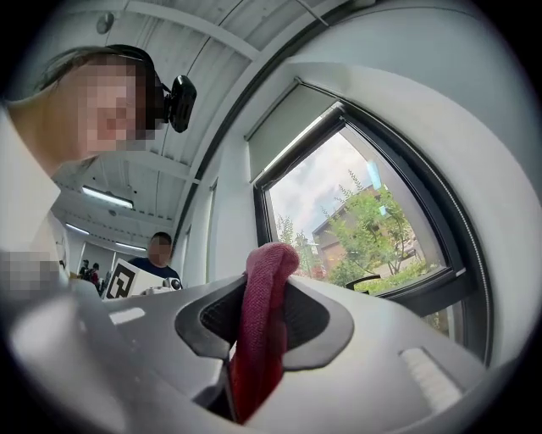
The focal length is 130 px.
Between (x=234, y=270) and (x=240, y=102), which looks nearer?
(x=234, y=270)

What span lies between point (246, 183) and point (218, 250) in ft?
1.719

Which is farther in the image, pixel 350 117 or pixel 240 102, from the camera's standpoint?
pixel 240 102

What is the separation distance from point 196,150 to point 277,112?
1.244m

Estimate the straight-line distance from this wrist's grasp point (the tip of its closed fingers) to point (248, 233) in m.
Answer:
0.585

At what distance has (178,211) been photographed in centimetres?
225.4

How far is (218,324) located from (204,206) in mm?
1688

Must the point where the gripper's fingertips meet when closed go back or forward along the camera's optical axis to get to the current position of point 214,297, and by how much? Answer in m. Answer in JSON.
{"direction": "back", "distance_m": 0.041}

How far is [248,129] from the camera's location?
1.135 metres

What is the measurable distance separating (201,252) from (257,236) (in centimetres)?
88.5

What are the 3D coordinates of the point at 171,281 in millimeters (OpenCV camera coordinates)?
(-148, 100, 149)

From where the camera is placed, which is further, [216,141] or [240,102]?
[216,141]

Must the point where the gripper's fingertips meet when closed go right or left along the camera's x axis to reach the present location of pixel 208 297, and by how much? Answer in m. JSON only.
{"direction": "left", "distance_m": 0.031}

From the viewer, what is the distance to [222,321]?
0.067 metres

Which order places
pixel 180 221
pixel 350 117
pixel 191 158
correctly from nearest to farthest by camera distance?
pixel 350 117 → pixel 191 158 → pixel 180 221

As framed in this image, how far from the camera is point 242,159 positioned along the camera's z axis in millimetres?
987

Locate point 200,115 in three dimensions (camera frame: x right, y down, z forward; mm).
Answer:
(-819, -1146, 1154)

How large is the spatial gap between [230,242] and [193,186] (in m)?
1.841

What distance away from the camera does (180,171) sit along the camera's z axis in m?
1.587

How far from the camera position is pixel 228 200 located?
688mm

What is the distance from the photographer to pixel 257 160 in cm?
91.9

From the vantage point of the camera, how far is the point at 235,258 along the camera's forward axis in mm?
549

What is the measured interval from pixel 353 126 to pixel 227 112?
1175mm

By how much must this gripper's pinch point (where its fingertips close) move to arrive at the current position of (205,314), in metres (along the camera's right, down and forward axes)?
(-0.028, 0.001, -0.052)

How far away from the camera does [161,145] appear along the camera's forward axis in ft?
4.289

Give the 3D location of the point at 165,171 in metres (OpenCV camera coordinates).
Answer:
(-1.509, -0.616, 1.479)

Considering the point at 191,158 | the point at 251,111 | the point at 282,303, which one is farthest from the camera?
the point at 191,158
